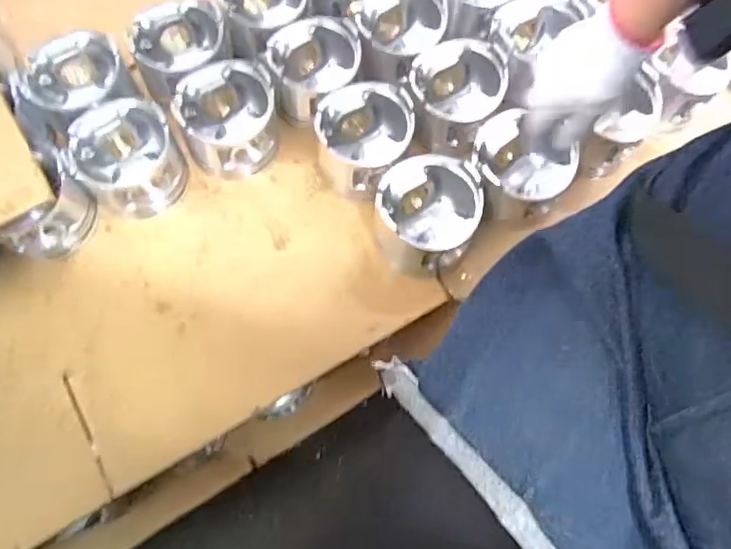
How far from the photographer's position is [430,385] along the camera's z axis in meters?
0.363

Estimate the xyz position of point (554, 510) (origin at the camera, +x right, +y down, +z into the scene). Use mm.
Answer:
(101, 127, 298)

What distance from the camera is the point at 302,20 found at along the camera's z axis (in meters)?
0.672

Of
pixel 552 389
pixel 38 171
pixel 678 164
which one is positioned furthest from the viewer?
pixel 38 171

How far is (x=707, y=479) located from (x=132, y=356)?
549 mm

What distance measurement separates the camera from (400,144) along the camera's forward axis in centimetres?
61.9

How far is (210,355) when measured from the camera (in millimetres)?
610

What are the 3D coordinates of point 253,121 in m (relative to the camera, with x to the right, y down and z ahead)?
(-0.123, -0.168, 0.610)

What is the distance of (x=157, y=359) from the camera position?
0.612 meters

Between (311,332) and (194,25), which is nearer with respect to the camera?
(311,332)

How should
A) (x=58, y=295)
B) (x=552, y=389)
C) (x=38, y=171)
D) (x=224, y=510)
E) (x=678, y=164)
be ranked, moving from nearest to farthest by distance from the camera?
(x=552, y=389)
(x=678, y=164)
(x=38, y=171)
(x=58, y=295)
(x=224, y=510)

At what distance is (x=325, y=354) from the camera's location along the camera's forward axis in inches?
23.69

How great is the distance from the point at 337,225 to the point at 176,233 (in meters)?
0.191

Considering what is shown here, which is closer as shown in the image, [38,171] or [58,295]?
[38,171]

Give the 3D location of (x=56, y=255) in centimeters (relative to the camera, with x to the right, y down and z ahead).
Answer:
(-34.6, -2.2, 62.0)

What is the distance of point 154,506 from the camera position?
2.104 feet

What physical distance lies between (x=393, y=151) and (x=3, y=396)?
1.642 ft

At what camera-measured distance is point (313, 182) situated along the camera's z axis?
679mm

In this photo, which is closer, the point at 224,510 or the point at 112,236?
the point at 112,236

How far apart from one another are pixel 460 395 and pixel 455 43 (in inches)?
19.07

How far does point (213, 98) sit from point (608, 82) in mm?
430

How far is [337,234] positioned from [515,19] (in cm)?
35.6

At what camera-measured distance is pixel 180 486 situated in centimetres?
65.4
